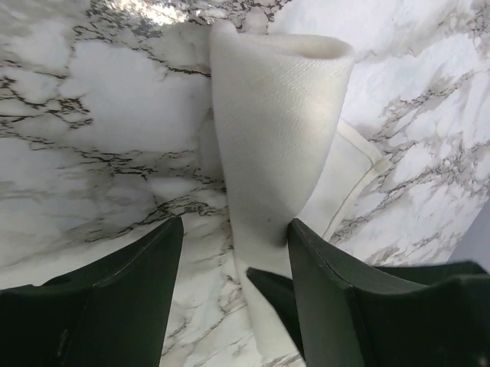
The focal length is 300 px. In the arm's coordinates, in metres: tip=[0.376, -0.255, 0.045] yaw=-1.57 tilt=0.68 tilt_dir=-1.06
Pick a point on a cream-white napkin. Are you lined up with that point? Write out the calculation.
Cream-white napkin: at (279, 86)
Going straight down, the gripper lands at: (209, 200)
Error right in the image ≈ 0.017 m
Error up in the image ≈ 0.067 m
Image right, in the arm's axes = (cos(yaw), sin(yaw)) = (cos(-1.57), sin(-1.57)) = (0.001, -1.000)
Image up, in the arm's axes = (-sin(yaw), cos(yaw)) = (1.000, 0.001)
Move = error right × image right + error up × image up = 0.017 × (0.001, -1.000) + 0.067 × (1.000, 0.001) = (0.067, -0.017) m
Target = tip + move = (0.376, -0.255) + (0.067, -0.017) = (0.443, -0.272) m
Distance to move = √(0.067² + (-0.017)²) = 0.069 m
Lined up (within 0.02 m)? 0.069 ≥ 0.02, so no
